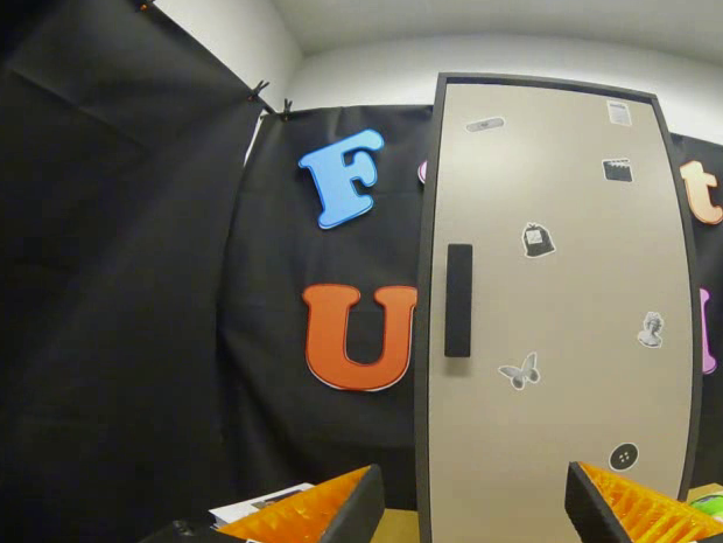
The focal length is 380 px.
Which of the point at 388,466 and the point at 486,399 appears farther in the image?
the point at 388,466

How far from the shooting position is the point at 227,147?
3.394 feet

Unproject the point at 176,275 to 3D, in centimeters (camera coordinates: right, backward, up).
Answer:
(-48.2, -87.5, 0.2)

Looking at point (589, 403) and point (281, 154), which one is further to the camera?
point (281, 154)

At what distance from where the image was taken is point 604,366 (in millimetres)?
373

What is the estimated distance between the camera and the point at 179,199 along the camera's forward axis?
89.7cm

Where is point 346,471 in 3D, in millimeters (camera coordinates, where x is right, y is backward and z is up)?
(-72, -796, -538)

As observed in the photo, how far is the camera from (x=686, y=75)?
109.6 cm

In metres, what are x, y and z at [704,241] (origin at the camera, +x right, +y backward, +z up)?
(1.003, -0.765, 0.138)

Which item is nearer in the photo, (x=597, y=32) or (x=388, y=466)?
(x=388, y=466)

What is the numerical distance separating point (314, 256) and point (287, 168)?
0.360 meters

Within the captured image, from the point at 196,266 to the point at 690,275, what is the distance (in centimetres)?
105.4

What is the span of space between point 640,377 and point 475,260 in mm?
280

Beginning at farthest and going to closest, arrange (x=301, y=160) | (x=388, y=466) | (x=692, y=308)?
(x=301, y=160), (x=388, y=466), (x=692, y=308)

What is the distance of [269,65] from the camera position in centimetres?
171.6

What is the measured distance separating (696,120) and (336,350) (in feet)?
5.819

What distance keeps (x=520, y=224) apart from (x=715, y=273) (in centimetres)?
86.2

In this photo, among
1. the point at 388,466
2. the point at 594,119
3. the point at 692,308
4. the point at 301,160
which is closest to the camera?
the point at 692,308

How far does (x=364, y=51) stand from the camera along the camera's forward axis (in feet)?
5.753

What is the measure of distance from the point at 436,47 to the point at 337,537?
6.907ft

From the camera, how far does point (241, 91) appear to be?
3.476 feet

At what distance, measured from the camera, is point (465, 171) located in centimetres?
48.6

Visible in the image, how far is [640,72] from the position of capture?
3.886ft
